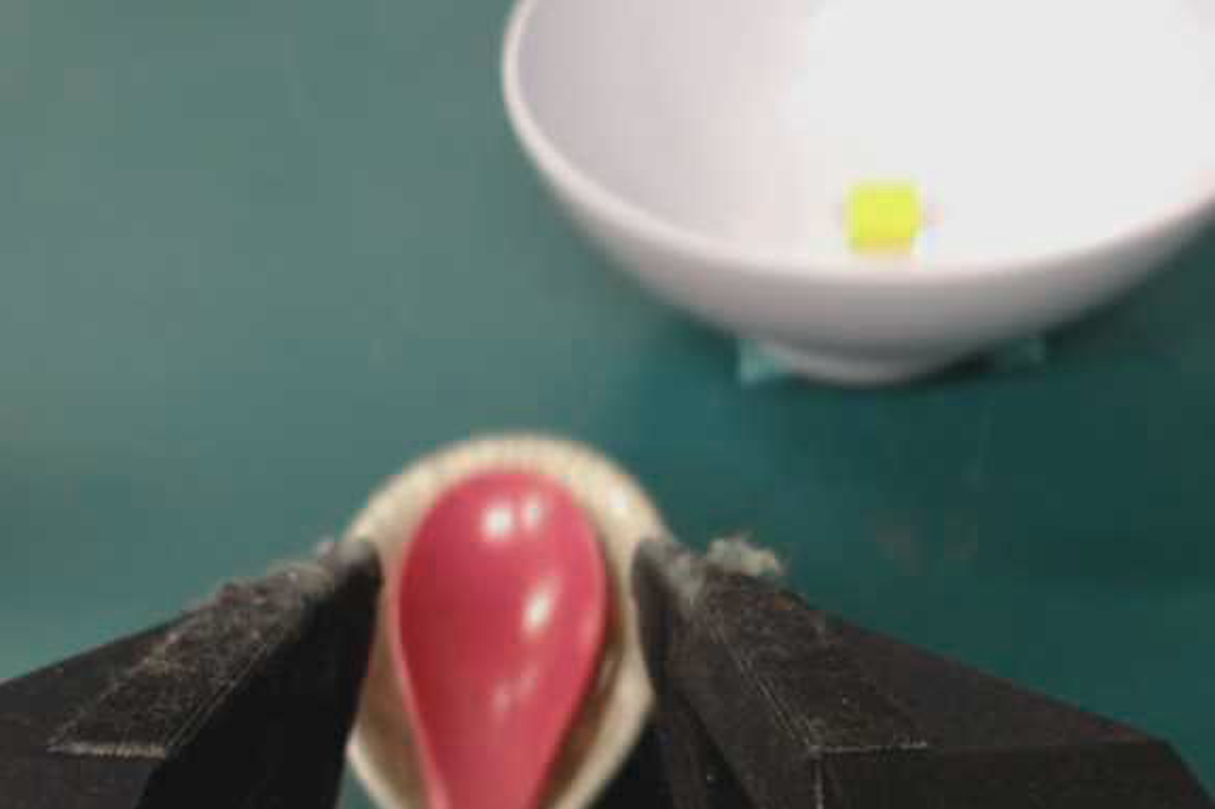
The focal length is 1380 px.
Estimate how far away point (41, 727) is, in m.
0.10
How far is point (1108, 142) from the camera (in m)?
0.30
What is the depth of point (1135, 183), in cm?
29.0
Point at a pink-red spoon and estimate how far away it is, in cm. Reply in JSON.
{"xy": [498, 615], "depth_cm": 25.2}
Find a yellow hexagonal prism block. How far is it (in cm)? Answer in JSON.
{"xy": [881, 212], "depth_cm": 31.0}
